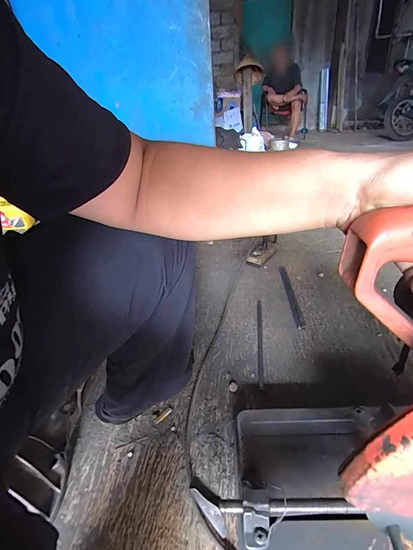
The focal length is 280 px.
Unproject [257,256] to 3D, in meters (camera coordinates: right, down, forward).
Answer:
(0.184, -0.066, 1.020)

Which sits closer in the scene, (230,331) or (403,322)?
(403,322)

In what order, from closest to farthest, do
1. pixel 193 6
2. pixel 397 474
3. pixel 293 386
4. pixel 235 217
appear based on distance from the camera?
pixel 397 474
pixel 235 217
pixel 293 386
pixel 193 6

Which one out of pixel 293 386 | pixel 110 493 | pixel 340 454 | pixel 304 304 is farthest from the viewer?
pixel 304 304

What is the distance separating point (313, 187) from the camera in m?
0.212

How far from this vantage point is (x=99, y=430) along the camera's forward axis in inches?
23.22

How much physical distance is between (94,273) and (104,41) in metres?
1.501

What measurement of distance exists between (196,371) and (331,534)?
0.383m

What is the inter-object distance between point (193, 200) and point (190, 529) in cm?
50.3

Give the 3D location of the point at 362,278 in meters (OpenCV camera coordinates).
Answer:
(0.108, 0.003, 0.195)

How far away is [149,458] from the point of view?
0.539 metres

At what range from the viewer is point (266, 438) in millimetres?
487

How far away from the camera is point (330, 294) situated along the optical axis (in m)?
0.874

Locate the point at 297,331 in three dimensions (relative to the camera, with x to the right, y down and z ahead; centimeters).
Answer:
(24.6, 15.2, 76.2)

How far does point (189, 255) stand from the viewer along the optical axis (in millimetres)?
432

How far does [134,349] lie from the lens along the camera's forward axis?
461 millimetres

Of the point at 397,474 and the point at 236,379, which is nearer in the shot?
the point at 397,474

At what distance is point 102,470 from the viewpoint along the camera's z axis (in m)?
0.527

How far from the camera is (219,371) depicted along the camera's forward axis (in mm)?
688

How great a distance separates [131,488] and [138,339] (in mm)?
279

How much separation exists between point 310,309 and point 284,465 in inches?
18.37

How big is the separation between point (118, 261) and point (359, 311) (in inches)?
28.34

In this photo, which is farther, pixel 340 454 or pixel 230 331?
pixel 230 331
